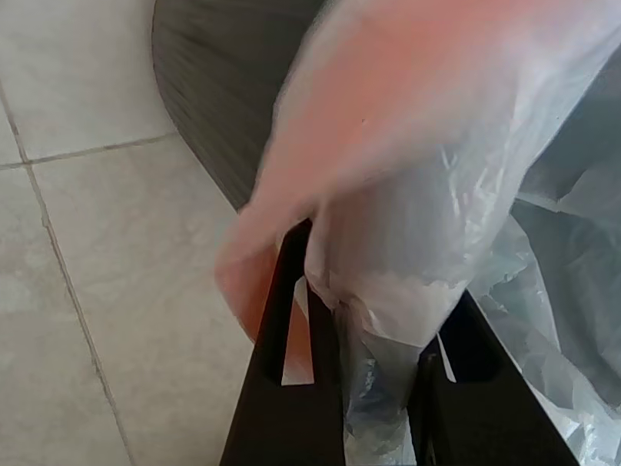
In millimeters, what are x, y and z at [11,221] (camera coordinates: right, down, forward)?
(-206, -8, 341)

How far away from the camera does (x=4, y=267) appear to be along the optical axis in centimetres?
34.9

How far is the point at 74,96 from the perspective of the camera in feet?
1.08

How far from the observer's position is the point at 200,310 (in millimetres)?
432

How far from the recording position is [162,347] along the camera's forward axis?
42.8cm

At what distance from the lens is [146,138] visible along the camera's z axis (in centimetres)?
36.0

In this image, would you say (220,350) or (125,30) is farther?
(220,350)

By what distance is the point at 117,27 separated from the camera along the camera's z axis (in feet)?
1.07

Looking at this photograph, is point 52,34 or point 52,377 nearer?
point 52,34

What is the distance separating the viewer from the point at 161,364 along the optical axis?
434mm

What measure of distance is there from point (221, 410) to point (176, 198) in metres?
0.22

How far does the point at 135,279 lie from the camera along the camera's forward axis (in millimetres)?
395

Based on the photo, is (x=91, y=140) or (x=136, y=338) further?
(x=136, y=338)

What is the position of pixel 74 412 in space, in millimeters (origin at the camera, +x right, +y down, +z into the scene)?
(-200, 152, 414)

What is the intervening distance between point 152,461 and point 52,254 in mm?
233

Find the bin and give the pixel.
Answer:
(220, 71)

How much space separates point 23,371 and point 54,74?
0.742 ft

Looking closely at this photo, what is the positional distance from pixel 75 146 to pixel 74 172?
0.060 feet
